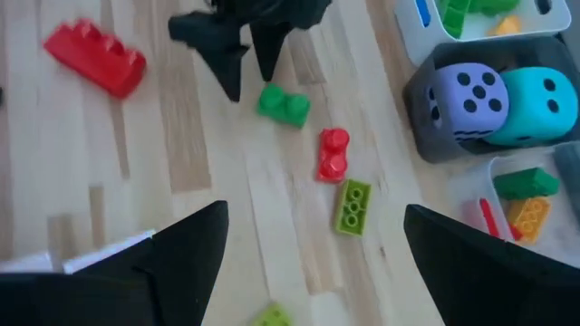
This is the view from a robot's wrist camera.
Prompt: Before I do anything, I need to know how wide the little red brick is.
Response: 33mm

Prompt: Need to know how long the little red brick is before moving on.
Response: around 67mm

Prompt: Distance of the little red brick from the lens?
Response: It's roughly 347mm from the lens.

